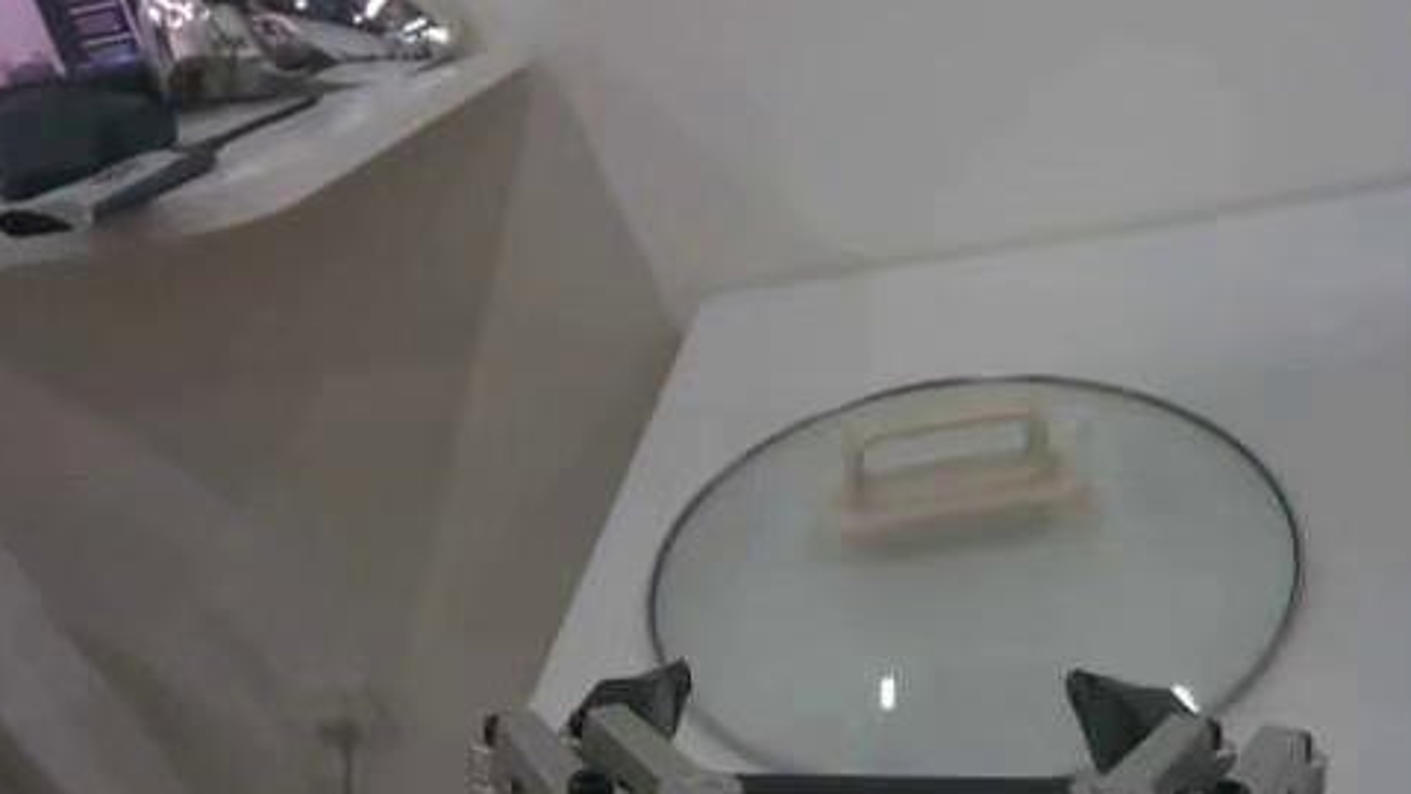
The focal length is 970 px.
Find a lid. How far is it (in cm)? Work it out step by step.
Position in the image: (980, 536)
Edges: (654, 577), (1297, 577)
Size in the image = 1297 - 654 = 643 px
Actual size: about 27.7 cm
Distance = focal length * actual size / size in the image = 970 * 27.7 / 643 = 41.8 cm
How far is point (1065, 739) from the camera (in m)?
0.335
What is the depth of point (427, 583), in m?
0.932
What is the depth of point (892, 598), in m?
0.413
